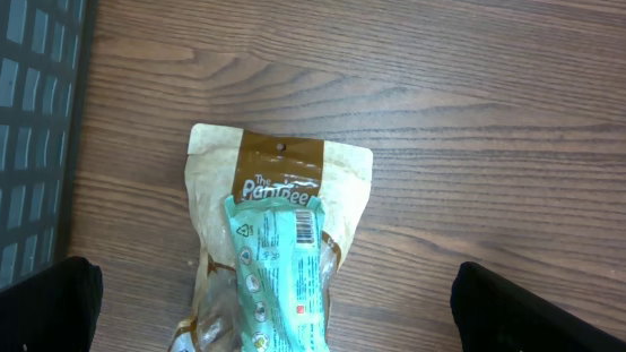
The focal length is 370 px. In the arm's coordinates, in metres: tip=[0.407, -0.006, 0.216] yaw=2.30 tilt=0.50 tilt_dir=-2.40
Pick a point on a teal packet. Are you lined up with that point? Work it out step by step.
Teal packet: at (277, 226)
Where the gripper would land: (272, 204)
Error right in the picture ≈ 0.004 m
Error up in the picture ≈ -0.016 m
Picture right, in the arm's axes = (cos(yaw), sin(yaw)) = (cos(2.30), sin(2.30)) = (-0.666, 0.746)
Picture up, in the arm's axes = (-sin(yaw), cos(yaw)) = (-0.746, -0.666)
Move = error right × picture right + error up × picture up = 0.004 × (-0.666, 0.746) + (-0.016) × (-0.746, -0.666) = (0.009, 0.014) m
Goal = tip + move = (0.407, -0.006) + (0.009, 0.014) = (0.416, 0.008) m
Length of the move = √(0.009² + 0.014²) = 0.017 m
Lined up (within 0.02 m)? 0.017 < 0.02, so yes
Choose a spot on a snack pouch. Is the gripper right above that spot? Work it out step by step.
Snack pouch: at (283, 176)
Where the gripper would land: (272, 204)
Error right in the picture ≈ 0.008 m
Error up in the picture ≈ 0.020 m
Picture right, in the arm's axes = (cos(yaw), sin(yaw)) = (cos(2.30), sin(2.30)) = (-0.666, 0.746)
Picture up, in the arm's axes = (-sin(yaw), cos(yaw)) = (-0.746, -0.666)
Move = error right × picture right + error up × picture up = 0.008 × (-0.666, 0.746) + 0.020 × (-0.746, -0.666) = (-0.020, -0.007) m
Goal = tip + move = (0.407, -0.006) + (-0.020, -0.007) = (0.387, -0.013) m
Length of the move = √((-0.020)² + (-0.007)²) = 0.021 m
Lined up (within 0.02 m)? 0.021 ≥ 0.02, so no
